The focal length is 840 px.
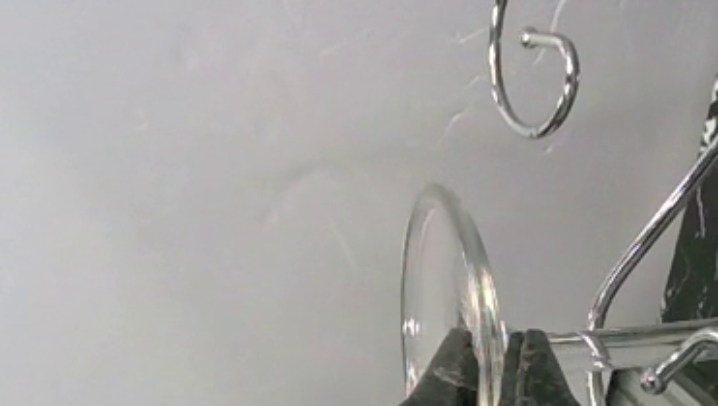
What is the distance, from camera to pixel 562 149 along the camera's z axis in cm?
64.9

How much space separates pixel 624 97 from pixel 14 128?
42.4 centimetres

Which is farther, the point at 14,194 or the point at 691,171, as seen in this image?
the point at 691,171

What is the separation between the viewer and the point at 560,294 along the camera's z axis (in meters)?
0.690

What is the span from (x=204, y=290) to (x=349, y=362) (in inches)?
4.90

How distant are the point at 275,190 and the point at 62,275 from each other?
148 millimetres

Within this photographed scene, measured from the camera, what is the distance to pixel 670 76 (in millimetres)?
648

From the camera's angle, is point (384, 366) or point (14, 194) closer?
point (14, 194)

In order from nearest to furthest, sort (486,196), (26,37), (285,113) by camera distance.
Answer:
(26,37)
(285,113)
(486,196)

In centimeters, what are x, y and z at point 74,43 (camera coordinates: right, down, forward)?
(-16.7, -9.6, 56.3)

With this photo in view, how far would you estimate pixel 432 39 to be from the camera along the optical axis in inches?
23.76

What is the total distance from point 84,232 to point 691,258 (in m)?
0.450

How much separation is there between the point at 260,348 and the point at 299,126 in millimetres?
170

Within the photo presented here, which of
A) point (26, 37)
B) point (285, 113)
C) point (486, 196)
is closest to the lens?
point (26, 37)

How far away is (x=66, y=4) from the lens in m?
0.555

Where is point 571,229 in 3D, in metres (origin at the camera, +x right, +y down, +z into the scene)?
(0.175, 0.021, 0.673)

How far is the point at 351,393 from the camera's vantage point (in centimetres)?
67.5

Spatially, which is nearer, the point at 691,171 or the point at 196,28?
the point at 196,28

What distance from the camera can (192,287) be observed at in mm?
624

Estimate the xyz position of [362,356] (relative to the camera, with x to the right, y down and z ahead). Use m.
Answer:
(0.005, 0.121, 0.668)

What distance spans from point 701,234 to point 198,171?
0.384 m

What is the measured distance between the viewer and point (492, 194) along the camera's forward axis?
2.129 feet

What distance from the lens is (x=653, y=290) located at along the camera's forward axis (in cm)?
69.9
